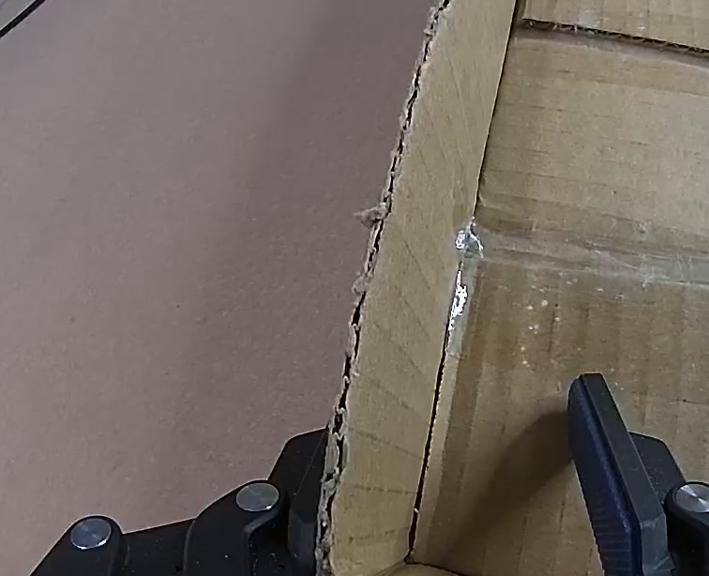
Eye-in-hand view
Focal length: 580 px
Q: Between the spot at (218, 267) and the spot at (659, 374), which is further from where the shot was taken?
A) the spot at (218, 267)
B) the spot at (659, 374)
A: A
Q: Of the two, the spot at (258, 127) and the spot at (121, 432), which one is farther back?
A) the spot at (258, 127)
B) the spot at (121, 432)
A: A
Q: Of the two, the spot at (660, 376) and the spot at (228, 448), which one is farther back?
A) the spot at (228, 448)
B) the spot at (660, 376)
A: A
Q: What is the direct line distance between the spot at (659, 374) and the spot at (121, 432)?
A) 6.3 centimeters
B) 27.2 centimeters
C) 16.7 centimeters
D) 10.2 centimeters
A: C
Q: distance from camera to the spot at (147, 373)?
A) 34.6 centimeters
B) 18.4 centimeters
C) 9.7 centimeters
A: B
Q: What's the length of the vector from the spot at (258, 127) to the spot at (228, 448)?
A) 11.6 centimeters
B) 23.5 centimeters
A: A
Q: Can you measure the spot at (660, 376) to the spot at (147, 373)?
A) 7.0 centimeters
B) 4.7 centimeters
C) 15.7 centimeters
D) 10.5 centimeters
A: C
